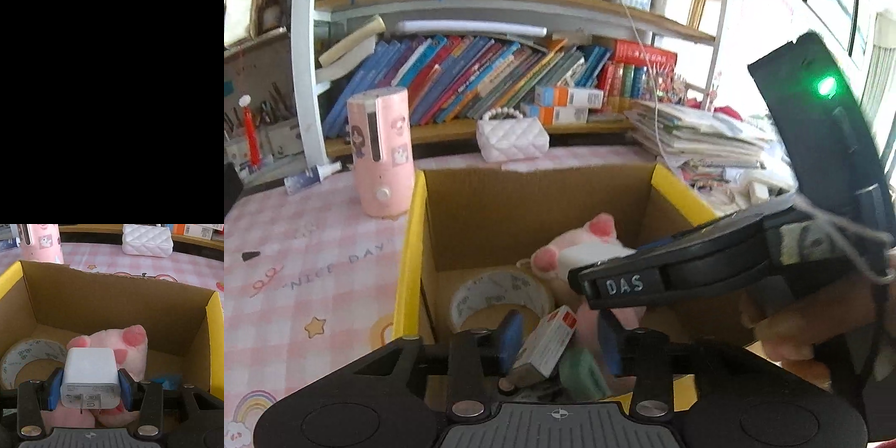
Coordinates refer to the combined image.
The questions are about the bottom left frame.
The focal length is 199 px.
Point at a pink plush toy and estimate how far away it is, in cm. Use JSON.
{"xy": [123, 346], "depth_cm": 18.7}
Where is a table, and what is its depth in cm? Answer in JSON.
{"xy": [189, 272], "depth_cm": 40.9}
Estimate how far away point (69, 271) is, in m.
0.22
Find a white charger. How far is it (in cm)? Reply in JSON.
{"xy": [90, 378], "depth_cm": 11.7}
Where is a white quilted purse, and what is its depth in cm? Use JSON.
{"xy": [147, 240], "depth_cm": 42.5}
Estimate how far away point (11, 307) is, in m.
0.24
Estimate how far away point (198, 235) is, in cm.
45.8
